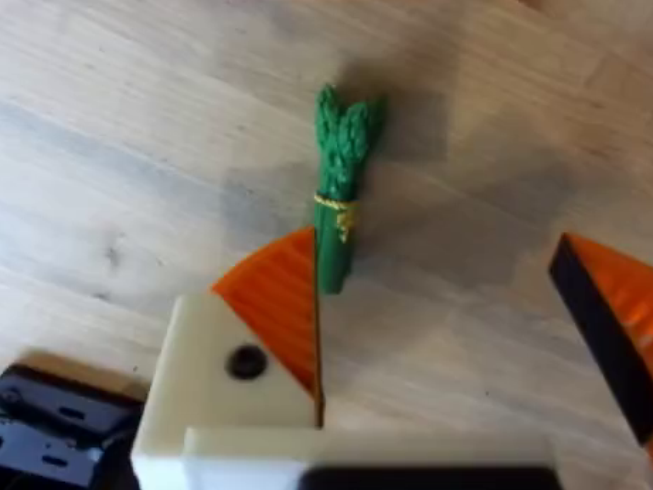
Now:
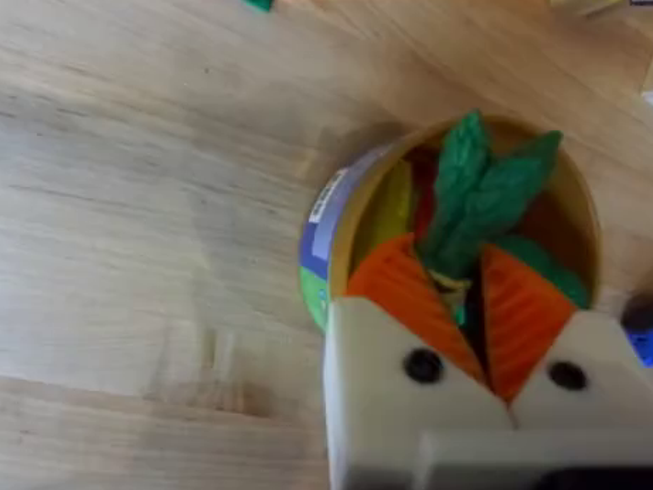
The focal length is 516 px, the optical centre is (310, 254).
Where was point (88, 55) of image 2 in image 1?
out of view
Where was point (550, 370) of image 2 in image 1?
on the gripper
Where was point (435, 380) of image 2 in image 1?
on the gripper
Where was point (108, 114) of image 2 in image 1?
out of view
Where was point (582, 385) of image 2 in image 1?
on the gripper
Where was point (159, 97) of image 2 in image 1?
out of view
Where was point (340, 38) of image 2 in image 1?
out of view
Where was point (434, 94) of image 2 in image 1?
out of view
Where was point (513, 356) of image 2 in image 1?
on the gripper
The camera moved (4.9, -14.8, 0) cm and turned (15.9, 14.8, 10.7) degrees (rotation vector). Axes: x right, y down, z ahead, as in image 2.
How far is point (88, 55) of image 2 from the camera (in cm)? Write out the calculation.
Same point in image 1: out of view, so can't triangulate
Estimated depth ≈ 26.6 cm
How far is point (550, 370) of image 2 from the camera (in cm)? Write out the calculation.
Same point in image 1: it moves with the camera, so can't triangulate
Estimated depth ≈ 11.5 cm
